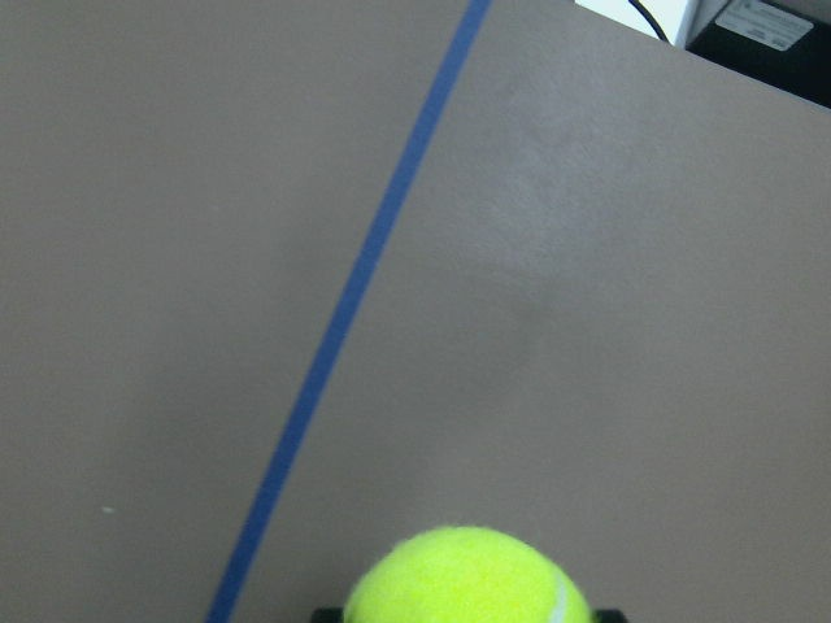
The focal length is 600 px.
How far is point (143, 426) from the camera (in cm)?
28.5
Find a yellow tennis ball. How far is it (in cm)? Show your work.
Location: (465, 574)
Edge pixels: (366, 574), (565, 574)
Apparent size = 565 − 366 = 199 px
Physical size ≈ 4.8 cm
Distance = focal length × physical size ÷ apparent size = 600 × 4.8 ÷ 199 = 14.5 cm
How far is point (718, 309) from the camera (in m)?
0.304
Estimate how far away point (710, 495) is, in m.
0.293
